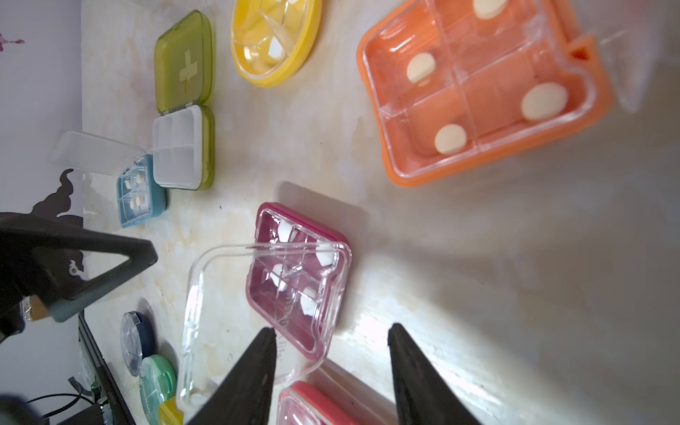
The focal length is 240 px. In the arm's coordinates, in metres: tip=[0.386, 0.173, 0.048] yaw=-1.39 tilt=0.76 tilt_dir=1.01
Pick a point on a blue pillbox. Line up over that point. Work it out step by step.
Blue pillbox: pixel (133, 192)
Where the gripper would land: (376, 310)
Gap right in the image ≈ -0.318 m
Gap up in the image ≈ 0.069 m
Image right, in the arm's axes = (cos(yaw), sin(yaw)) = (cos(-1.39), sin(-1.39)) = (0.180, -0.984)
Image up, in the arm's axes = (-sin(yaw), cos(yaw)) = (0.984, 0.180)
Move = gap right × image right + gap up × image up = -0.318 × (0.180, -0.984) + 0.069 × (0.984, 0.180) = (0.011, 0.325) m
Target = tip + move = (0.386, 0.173) + (0.011, 0.325) = (0.397, 0.498) m
Distance to move = √(0.011² + 0.325²) = 0.325 m
Lined up to begin with (within 0.02 m)? 0.325 ≥ 0.02, so no
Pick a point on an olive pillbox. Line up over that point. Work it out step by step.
Olive pillbox: pixel (185, 147)
Where the gripper would land: (376, 310)
Gap right in the image ≈ -0.177 m
Gap up in the image ≈ 0.101 m
Image right, in the arm's axes = (cos(yaw), sin(yaw)) = (cos(-1.39), sin(-1.39)) = (0.180, -0.984)
Image up, in the arm's axes = (-sin(yaw), cos(yaw)) = (0.984, 0.180)
Move = gap right × image right + gap up × image up = -0.177 × (0.180, -0.984) + 0.101 × (0.984, 0.180) = (0.068, 0.192) m
Target = tip + move = (0.386, 0.173) + (0.068, 0.192) = (0.454, 0.365) m
Distance to move = √(0.068² + 0.192²) = 0.204 m
Lined up to begin with (within 0.02 m)? 0.204 ≥ 0.02, so no
